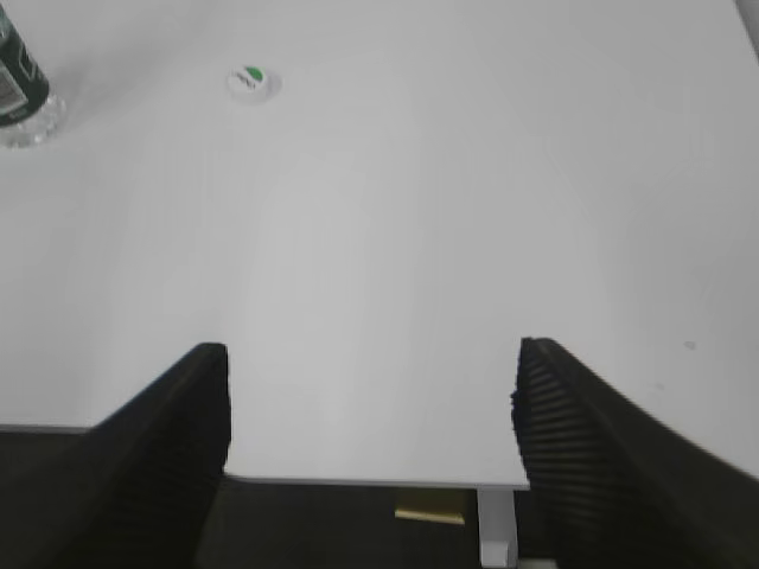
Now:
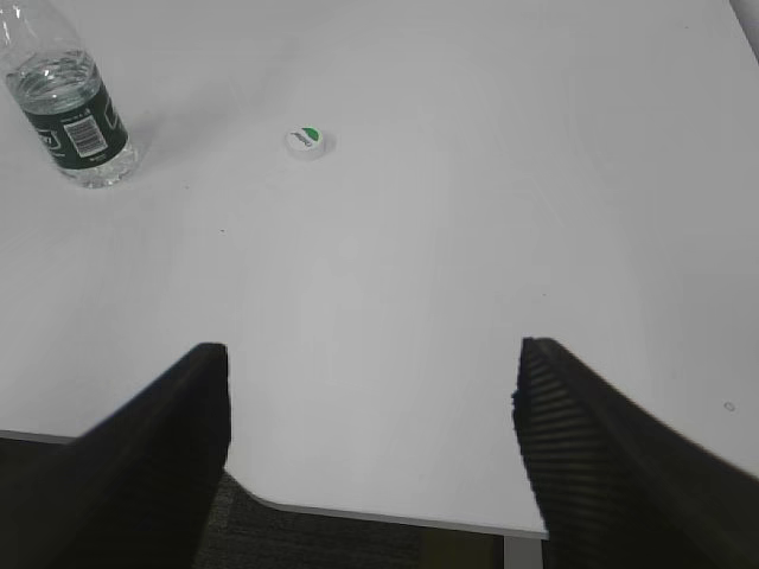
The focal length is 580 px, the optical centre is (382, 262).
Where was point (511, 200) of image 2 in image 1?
[475, 141]
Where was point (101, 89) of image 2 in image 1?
[11, 33]
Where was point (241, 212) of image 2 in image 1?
[186, 168]
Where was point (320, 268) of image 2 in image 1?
[278, 226]
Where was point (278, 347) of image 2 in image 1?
[239, 315]
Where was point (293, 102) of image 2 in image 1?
[234, 37]
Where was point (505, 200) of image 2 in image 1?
[469, 141]
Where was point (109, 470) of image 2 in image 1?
on the gripper
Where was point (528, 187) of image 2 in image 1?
[492, 126]
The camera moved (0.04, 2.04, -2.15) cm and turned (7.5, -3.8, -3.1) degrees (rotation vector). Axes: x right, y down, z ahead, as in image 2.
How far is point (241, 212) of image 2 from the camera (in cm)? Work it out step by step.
Match in image 1: (186, 168)
Lens distortion: small
Without the rotation = (186, 168) rotated by (-7.5, 3.8, 3.1) degrees = (233, 237)
Shift in y = 237 - 212 = 25 px
Pixels from centre = 237 - 262 = -25 px
Depth = (focal length × move down - pixels from centre × move ahead) / shift = (580 × 2.04 - (-25) × (-2.15)) / 25 = (1183.2 - 53.75) / 25 = 1129.45 / 25 = 45.2 cm
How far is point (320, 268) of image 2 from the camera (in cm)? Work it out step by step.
Match in image 1: (278, 226)
Lens distortion: small
Without the rotation = (278, 226) rotated by (-7.5, 3.8, 3.1) degrees = (317, 298)
Shift in y = 298 - 268 = 30 px
Pixels from centre = 298 - 262 = 36 px
Depth = (focal length × move down - pixels from centre × move ahead) / shift = (580 × 2.04 - 36 × (-2.15)) / 30 = (1183.2 - (-77.4)) / 30 = 1260.6 / 30 = 42.0 cm
